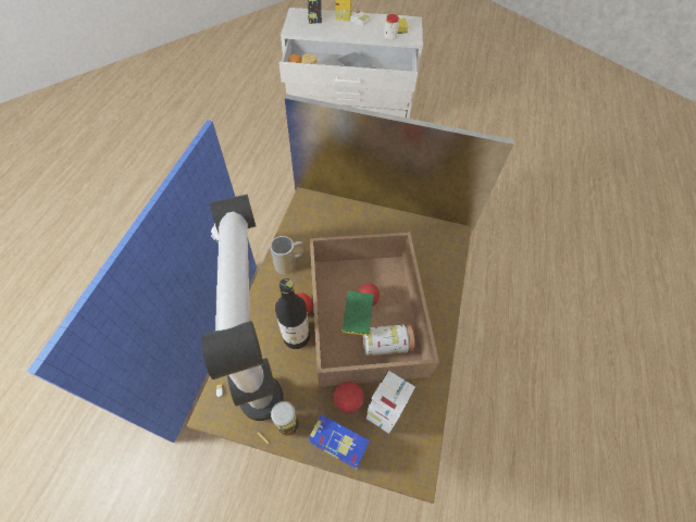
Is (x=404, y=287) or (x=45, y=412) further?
(x=45, y=412)

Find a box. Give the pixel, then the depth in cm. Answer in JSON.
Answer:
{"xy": [338, 442], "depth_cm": 93.1}

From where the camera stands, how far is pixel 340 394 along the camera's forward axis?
3.288 ft

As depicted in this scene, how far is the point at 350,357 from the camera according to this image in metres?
1.119

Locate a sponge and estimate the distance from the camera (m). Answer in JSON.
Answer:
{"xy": [358, 313], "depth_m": 1.071}

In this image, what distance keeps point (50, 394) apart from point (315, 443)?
56.26 inches

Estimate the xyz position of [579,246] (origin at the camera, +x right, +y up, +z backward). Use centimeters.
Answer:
(127.3, 8.1, -223.2)

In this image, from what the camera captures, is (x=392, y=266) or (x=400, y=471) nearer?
(x=400, y=471)

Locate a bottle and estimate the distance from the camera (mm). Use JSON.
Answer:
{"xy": [291, 317], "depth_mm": 966}

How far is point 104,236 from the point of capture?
2.173 meters

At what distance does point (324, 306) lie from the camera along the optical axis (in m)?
1.201

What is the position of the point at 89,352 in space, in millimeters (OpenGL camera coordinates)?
(-653, -232, -1024)

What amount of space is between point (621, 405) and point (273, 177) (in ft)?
6.907

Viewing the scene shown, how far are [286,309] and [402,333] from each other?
32.8 centimetres

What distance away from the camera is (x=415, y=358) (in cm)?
112.3

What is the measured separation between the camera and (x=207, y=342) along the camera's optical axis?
0.709 m

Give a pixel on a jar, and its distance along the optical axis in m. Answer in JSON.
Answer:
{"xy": [388, 339], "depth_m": 1.072}

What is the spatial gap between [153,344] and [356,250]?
72.0cm

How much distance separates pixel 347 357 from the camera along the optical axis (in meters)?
1.119

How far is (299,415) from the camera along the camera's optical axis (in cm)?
103.4
